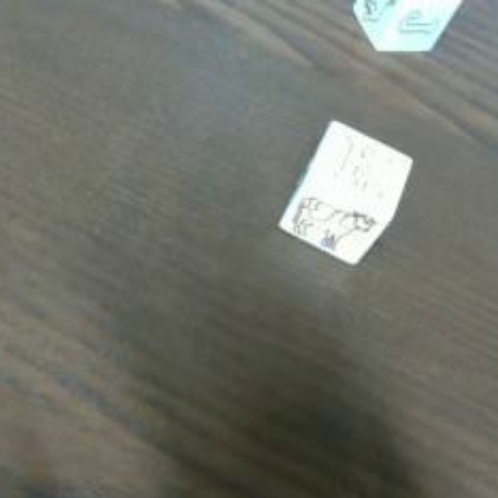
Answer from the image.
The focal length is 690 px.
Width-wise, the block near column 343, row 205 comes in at 31 mm.
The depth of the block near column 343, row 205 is 219 mm.
